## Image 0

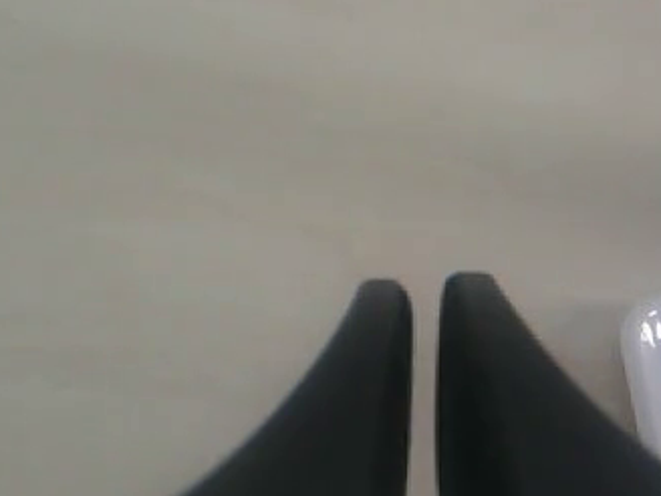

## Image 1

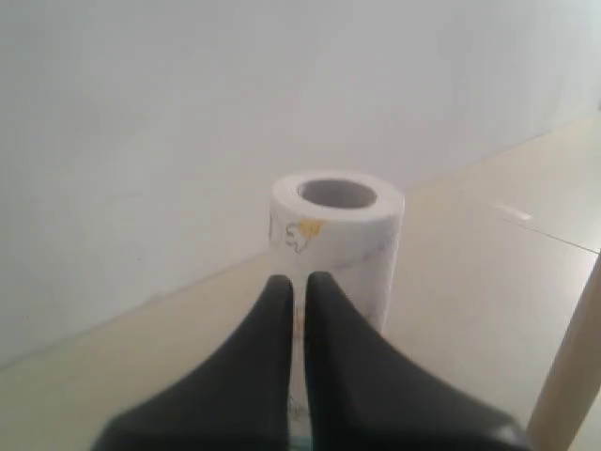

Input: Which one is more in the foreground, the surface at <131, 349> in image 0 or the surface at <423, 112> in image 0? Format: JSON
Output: {"answer": "surface at <131, 349> in image 0"}
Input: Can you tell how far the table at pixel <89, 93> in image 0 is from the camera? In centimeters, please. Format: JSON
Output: {"answer_cm": 49.5}
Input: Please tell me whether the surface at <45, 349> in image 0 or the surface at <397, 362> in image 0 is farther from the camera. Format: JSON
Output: {"answer": "surface at <45, 349> in image 0"}
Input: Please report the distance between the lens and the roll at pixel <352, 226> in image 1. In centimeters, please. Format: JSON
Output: {"answer_cm": 24.3}
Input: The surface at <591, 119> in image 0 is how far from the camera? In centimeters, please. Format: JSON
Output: {"answer_cm": 50.3}
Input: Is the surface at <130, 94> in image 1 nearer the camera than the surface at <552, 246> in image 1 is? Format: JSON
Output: {"answer": true}
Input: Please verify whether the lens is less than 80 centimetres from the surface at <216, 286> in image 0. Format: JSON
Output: {"answer": true}
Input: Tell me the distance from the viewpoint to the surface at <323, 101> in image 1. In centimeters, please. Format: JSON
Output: {"answer_cm": 61.7}
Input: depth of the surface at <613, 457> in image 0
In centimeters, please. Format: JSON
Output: {"answer_cm": 7.8}
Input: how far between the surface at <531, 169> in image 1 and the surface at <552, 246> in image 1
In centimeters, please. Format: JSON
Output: {"answer_cm": 38.5}
